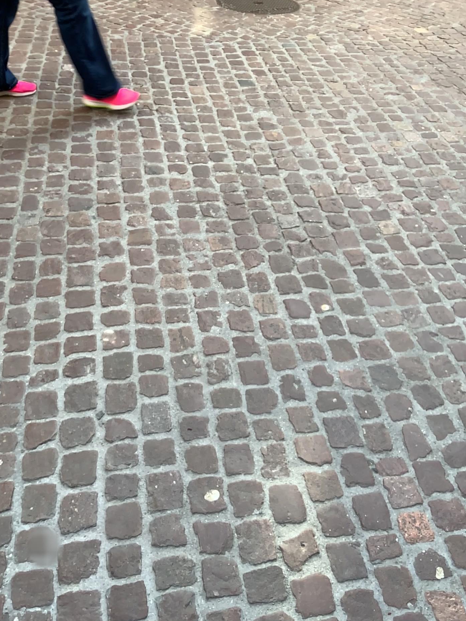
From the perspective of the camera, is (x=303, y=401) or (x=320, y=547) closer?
(x=320, y=547)

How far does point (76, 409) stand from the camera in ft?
5.21

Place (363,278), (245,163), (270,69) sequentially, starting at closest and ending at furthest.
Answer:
(363,278) → (245,163) → (270,69)

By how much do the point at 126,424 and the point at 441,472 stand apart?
91 centimetres

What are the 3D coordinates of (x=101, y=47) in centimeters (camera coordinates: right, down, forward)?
(-64, -129, 263)

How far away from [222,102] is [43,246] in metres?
1.52

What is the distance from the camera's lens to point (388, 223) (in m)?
2.34

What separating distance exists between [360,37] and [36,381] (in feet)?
12.1

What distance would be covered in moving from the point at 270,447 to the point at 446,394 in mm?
617

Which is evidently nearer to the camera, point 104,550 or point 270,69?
point 104,550

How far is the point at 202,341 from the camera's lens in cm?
180

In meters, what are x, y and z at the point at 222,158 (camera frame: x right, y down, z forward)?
(-0.05, -0.74, 2.61)

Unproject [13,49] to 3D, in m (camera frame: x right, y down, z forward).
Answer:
(-1.35, -1.61, 3.32)

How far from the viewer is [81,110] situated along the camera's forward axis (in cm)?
279

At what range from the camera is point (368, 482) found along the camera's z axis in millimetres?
1487

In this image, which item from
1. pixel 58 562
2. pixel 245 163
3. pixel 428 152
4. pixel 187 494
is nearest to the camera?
pixel 58 562

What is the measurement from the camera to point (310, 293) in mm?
1999

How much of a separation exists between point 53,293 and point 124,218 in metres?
0.48

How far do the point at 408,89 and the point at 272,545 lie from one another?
3.00 meters

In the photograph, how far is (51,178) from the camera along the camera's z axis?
2353 millimetres

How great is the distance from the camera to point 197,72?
334 centimetres

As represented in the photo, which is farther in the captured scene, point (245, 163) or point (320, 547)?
point (245, 163)

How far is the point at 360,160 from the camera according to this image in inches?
107
